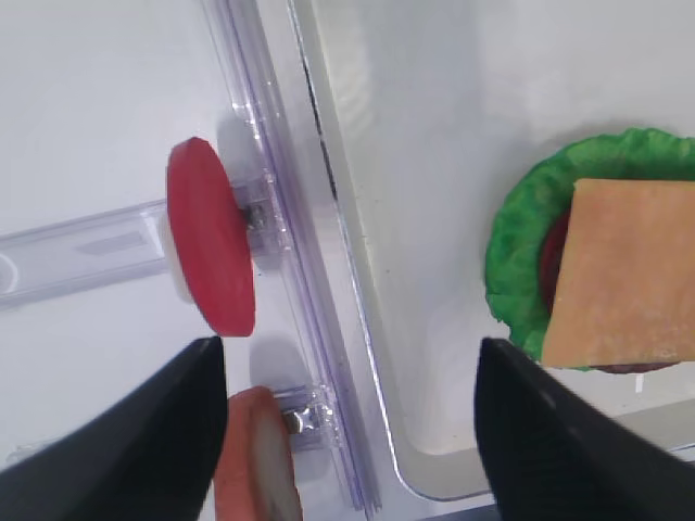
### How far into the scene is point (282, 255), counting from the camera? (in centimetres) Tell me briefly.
Looks like 26.3 cm.

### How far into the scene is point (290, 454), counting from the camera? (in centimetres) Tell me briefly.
Looks like 28.5 cm.

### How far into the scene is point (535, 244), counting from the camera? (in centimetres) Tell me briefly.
Looks like 24.5 cm.

